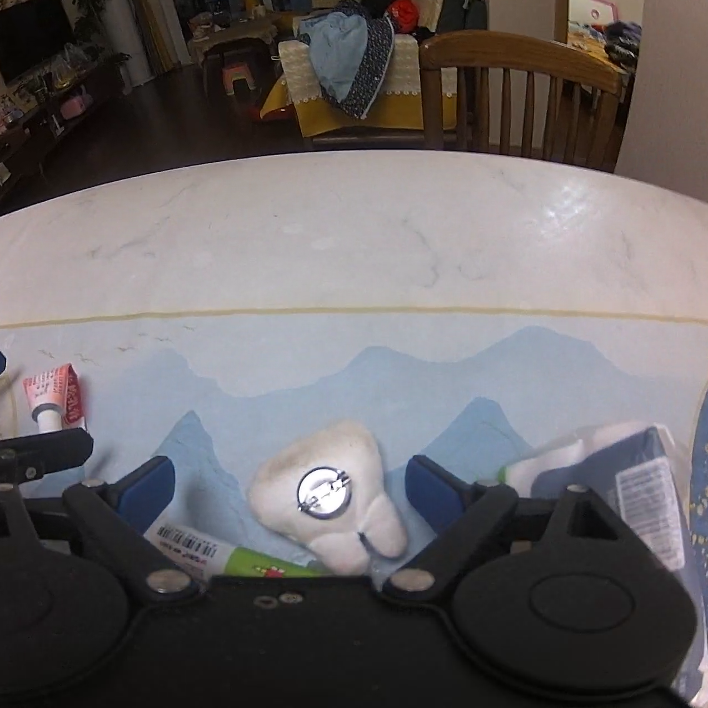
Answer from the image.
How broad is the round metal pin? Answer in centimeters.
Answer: 1.9 centimeters.
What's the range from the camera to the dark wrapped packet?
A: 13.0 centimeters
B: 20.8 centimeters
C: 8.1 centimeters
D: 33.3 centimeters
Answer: C
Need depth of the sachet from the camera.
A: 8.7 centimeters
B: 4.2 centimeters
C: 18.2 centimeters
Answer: C
